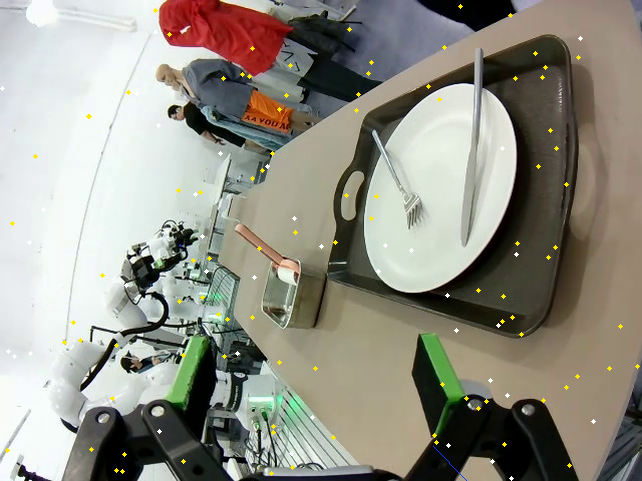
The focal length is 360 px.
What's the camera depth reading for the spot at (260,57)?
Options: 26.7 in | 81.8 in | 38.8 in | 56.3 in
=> 81.8 in
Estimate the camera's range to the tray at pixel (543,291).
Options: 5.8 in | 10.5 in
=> 10.5 in
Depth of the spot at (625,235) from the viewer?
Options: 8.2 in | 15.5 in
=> 8.2 in
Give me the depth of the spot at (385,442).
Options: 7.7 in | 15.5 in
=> 15.5 in
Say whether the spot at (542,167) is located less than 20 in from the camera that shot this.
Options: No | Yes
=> Yes
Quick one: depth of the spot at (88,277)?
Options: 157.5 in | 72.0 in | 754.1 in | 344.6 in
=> 157.5 in
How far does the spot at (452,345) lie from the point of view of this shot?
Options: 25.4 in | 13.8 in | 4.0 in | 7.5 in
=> 13.8 in
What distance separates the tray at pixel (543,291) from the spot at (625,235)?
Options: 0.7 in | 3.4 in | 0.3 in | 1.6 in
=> 3.4 in
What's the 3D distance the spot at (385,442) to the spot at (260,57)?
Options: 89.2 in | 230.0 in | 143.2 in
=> 89.2 in
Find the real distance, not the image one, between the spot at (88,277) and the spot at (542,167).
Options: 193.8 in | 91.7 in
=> 193.8 in
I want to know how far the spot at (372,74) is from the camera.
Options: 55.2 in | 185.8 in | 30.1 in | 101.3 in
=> 101.3 in
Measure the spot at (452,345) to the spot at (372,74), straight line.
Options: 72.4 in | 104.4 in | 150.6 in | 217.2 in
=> 104.4 in
